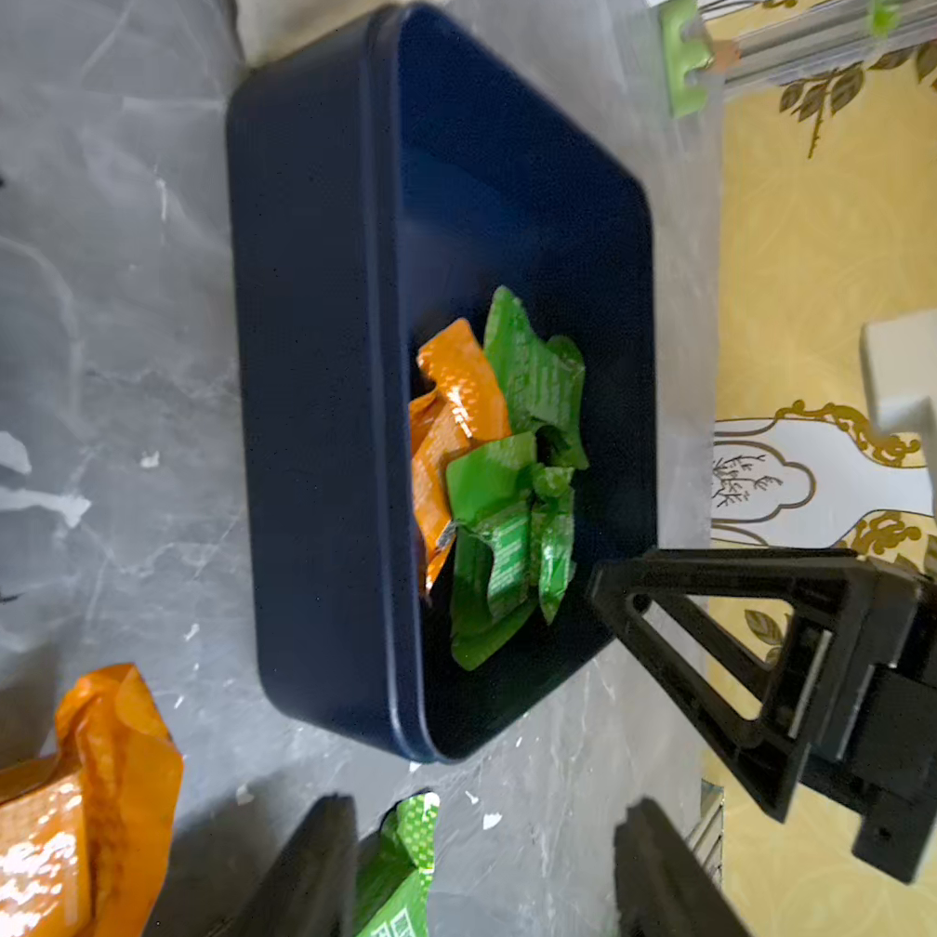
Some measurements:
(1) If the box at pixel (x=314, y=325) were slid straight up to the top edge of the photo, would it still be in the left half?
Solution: yes
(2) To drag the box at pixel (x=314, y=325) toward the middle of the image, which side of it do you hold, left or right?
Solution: right
